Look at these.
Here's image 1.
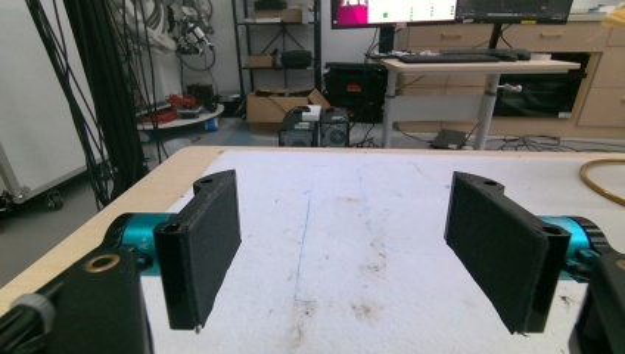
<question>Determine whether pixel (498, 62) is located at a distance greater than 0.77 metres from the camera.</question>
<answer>yes</answer>
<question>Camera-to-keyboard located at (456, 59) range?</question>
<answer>1.42 metres</answer>
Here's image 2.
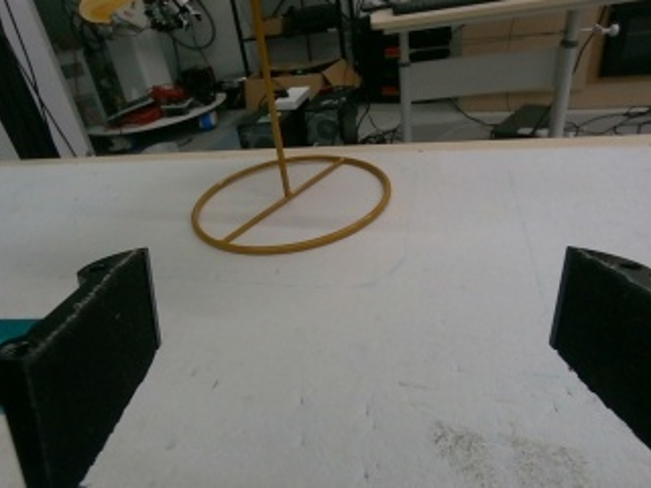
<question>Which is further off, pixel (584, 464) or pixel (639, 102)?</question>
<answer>pixel (639, 102)</answer>
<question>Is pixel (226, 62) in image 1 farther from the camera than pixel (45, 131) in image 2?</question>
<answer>yes</answer>
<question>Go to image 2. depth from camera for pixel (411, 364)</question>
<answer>0.20 metres</answer>
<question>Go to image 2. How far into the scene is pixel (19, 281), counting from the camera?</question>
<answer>0.30 metres</answer>
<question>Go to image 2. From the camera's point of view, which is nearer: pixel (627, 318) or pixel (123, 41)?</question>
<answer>pixel (627, 318)</answer>
